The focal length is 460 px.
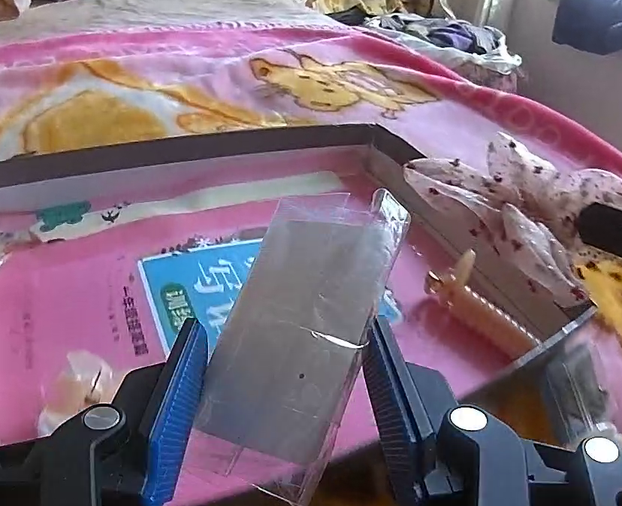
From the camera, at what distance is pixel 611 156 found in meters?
0.454

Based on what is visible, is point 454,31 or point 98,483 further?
point 454,31

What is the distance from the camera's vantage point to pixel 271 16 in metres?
0.830

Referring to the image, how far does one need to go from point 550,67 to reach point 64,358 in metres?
1.844

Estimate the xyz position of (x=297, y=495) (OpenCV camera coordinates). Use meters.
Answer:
(-0.002, 0.057, 0.098)

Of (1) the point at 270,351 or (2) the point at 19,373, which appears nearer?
(1) the point at 270,351

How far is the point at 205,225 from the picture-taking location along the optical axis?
0.275 meters

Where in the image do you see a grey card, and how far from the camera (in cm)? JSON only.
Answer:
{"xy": [306, 335], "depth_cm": 11.5}

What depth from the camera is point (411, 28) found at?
4.628 feet

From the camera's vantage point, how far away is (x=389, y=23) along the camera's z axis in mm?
1477

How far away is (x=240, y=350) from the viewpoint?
11.4cm

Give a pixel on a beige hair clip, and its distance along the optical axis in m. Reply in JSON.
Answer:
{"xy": [478, 313], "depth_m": 0.232}

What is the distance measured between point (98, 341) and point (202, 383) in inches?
4.36

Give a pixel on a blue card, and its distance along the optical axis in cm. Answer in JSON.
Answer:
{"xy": [193, 290], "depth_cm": 22.9}

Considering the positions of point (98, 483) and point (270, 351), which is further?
point (270, 351)

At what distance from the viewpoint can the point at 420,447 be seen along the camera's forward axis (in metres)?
0.076

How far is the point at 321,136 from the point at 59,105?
0.253 metres

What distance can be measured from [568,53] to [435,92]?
1313mm

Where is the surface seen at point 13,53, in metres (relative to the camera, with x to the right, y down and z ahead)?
(-0.375, -0.249, 0.459)

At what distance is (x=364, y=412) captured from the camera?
7.47 inches
